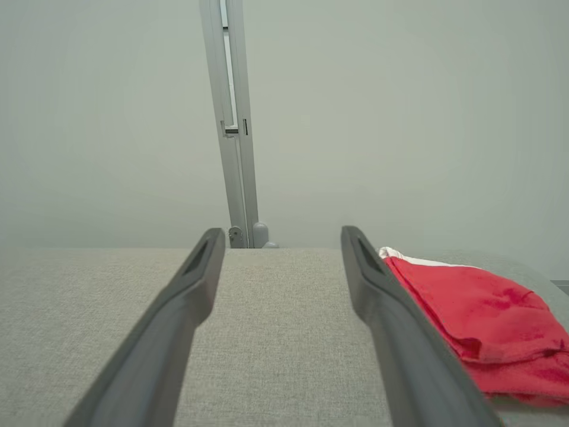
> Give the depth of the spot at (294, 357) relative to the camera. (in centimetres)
25.7 centimetres.
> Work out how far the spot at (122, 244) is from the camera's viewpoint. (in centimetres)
70.9 centimetres.
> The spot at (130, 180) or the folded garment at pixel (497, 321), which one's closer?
The folded garment at pixel (497, 321).
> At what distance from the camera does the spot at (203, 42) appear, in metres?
0.541 metres.
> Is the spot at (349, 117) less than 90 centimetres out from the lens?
Yep.
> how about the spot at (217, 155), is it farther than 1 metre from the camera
Nope.
